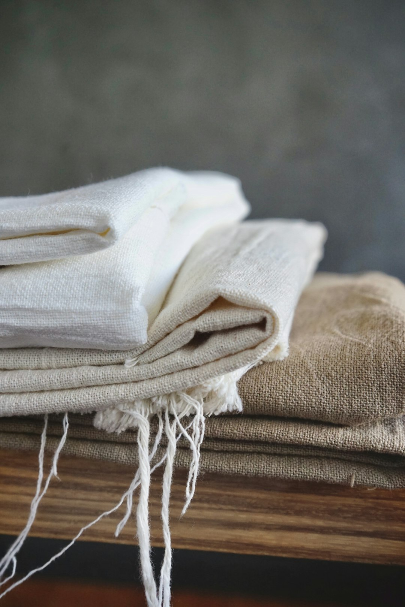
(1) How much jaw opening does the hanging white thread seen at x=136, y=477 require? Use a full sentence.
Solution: The real width of the hanging white thread seen at x=136, y=477 is roughly 0.2 centimetres.
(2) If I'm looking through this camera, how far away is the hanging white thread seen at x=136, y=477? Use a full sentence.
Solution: The camera is separated from the hanging white thread seen at x=136, y=477 by 29.6 centimetres.
